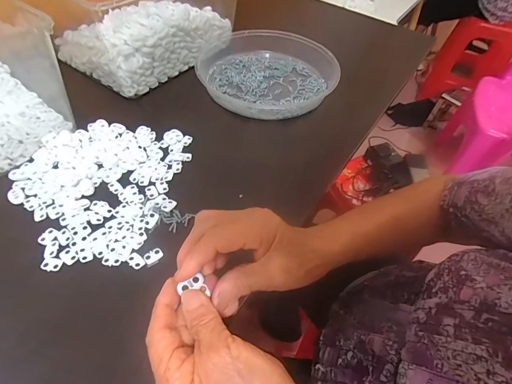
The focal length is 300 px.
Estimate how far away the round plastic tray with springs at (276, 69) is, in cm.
51.3
